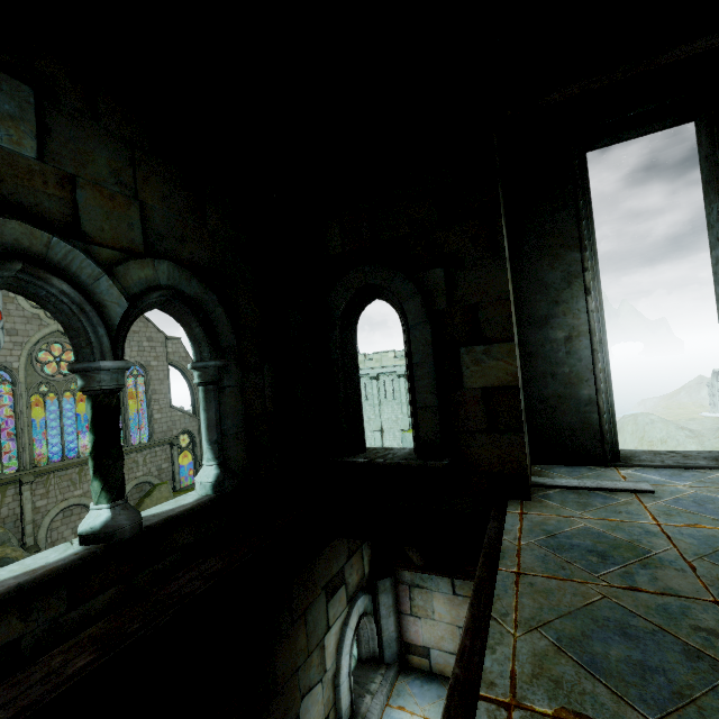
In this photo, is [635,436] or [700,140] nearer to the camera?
[700,140]

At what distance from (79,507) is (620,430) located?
90.9 metres

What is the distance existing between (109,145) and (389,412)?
37624 mm

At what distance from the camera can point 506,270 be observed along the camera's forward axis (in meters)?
3.41

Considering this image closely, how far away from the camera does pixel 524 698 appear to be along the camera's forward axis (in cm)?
142

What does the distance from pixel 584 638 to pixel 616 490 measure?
2161 millimetres

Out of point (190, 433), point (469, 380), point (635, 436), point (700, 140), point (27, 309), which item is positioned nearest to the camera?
point (469, 380)

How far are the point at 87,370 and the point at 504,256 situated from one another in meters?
3.51

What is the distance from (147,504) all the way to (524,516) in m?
32.9

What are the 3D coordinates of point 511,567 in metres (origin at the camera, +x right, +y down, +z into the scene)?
(0.98, 1.34, 2.31)

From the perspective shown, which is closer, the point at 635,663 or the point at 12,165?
the point at 635,663

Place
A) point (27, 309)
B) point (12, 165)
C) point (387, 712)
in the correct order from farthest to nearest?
point (27, 309)
point (387, 712)
point (12, 165)

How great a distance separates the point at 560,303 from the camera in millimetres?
4297

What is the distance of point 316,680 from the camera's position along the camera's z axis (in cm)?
410

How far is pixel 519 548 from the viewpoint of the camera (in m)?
2.53

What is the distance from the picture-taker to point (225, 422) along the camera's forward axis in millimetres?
3355

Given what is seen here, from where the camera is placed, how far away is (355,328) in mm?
4273

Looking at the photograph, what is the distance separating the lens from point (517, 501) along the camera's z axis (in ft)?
11.0

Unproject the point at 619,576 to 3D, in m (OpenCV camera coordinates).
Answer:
(1.53, 1.28, 2.12)

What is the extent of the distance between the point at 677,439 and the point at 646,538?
287ft

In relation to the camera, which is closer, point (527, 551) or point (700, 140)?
point (527, 551)

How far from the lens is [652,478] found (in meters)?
3.64

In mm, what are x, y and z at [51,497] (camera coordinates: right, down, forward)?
(-20735, 9253, 24172)
